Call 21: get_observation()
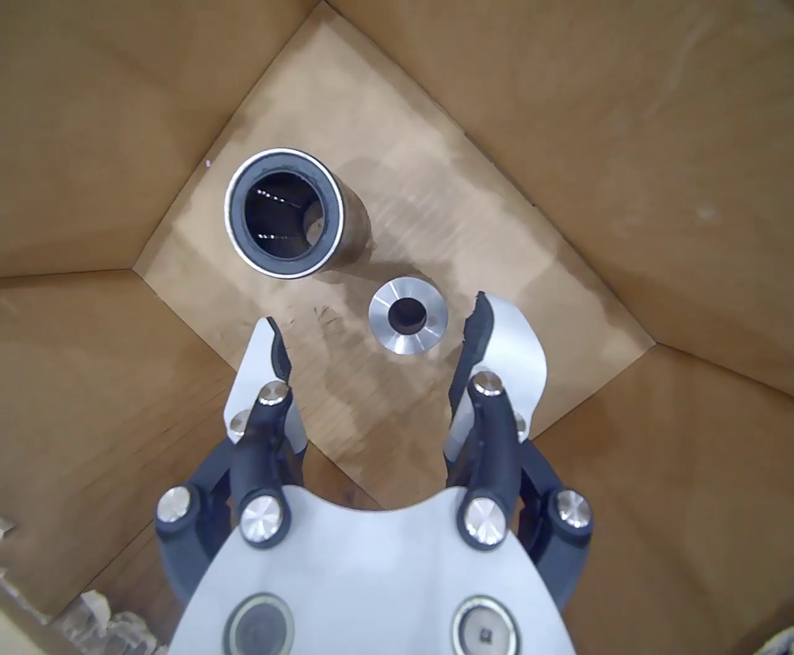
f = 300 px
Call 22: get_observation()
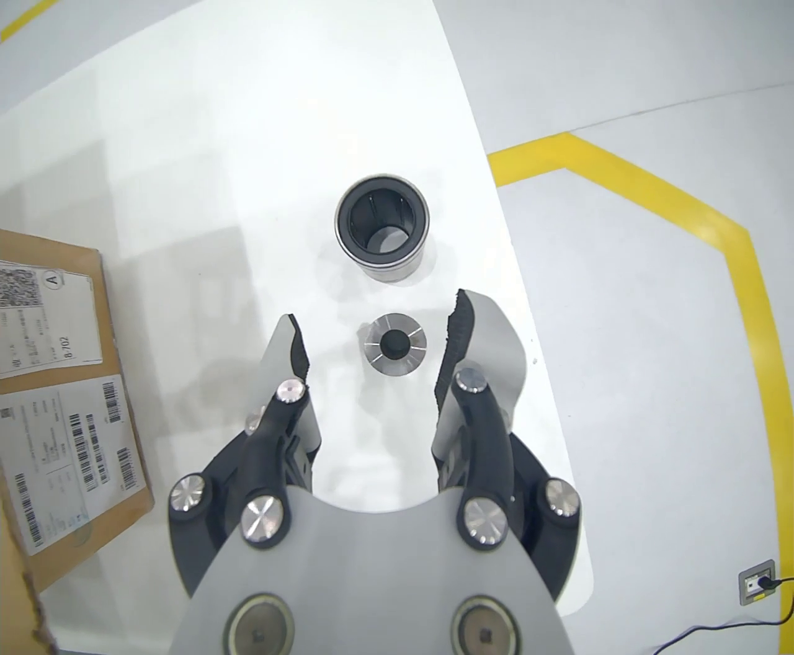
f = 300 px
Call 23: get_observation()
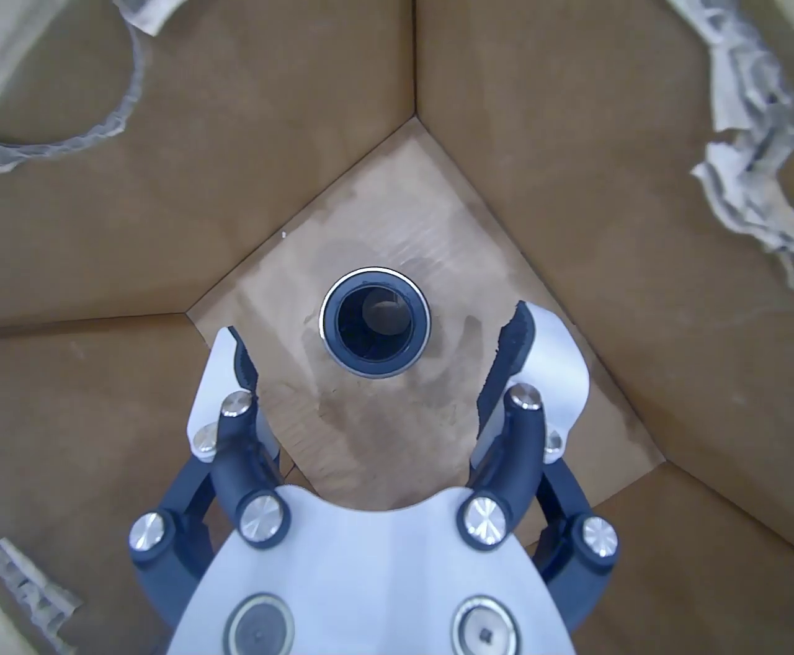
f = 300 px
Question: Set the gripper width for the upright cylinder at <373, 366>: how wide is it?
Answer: 5.1 cm.

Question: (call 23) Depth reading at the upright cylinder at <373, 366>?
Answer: 13.6 cm.

